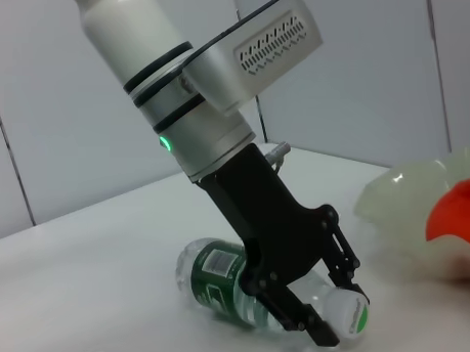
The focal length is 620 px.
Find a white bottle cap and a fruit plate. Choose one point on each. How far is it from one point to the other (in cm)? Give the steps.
White bottle cap: at (346, 307), depth ≈ 43.7 cm
Fruit plate: at (398, 201), depth ≈ 60.1 cm
Gap across the image ≈ 10.3 cm
Depth gap = 60.1 - 43.7 = 16.4 cm
Straight-line distance = √(gap across the image² + depth gap²) = √(10.3² + 16.4²) = 19.4 cm
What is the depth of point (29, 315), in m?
0.626
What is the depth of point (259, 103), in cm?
104.2
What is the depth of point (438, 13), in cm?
65.6
